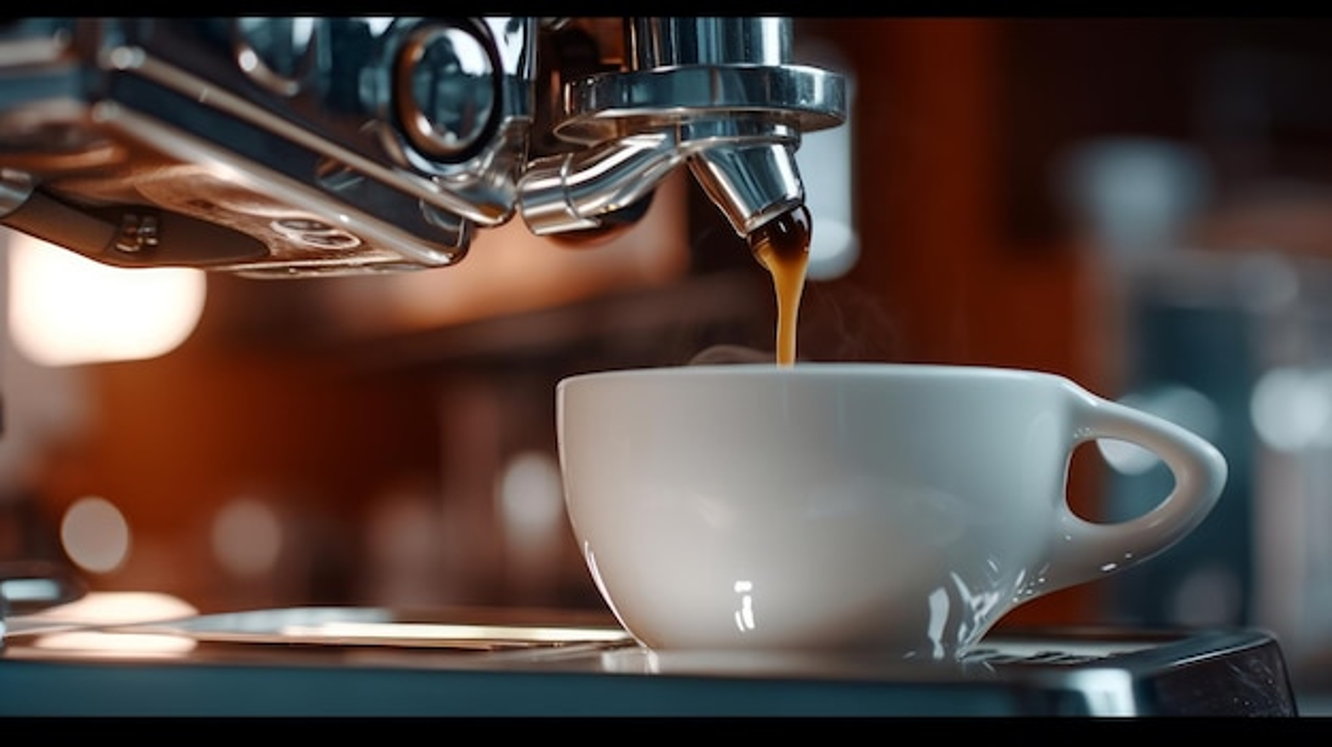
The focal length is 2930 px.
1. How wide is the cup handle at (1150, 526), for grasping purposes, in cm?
About 2.6 cm.
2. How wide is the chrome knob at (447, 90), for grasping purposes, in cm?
About 1.8 cm.
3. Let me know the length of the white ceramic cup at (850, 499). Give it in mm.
108 mm, roughly.
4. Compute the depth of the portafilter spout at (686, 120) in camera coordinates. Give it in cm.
It's 51.4 cm away.
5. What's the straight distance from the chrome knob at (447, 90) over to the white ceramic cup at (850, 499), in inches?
3.9 in or so.
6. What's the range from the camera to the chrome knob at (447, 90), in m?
0.504 m, roughly.
